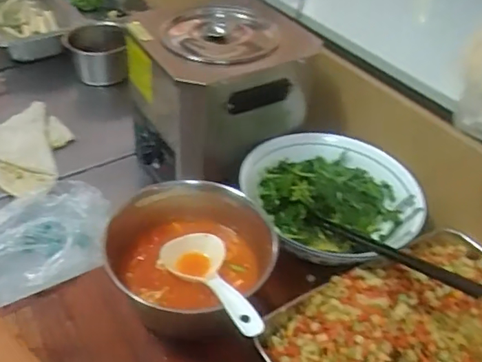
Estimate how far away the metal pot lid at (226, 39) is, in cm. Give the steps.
Edges: (161, 35), (279, 35)
Physical span ≈ 14.1 cm
Span in pixels = 279 − 161 = 118 px
Focal length ≈ 510 px
Distance = focal length × physical span ÷ span in pixels = 510 × 14.1 ÷ 118 = 60.9 cm
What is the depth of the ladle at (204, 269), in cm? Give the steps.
Edges: (162, 245), (265, 329)
Physical span ≈ 12.8 cm
Span in pixels = √((265 − 162)² + (329 − 245)²) = 133 px
Distance = focal length × physical span ÷ span in pixels = 510 × 12.8 ÷ 133 = 49.1 cm
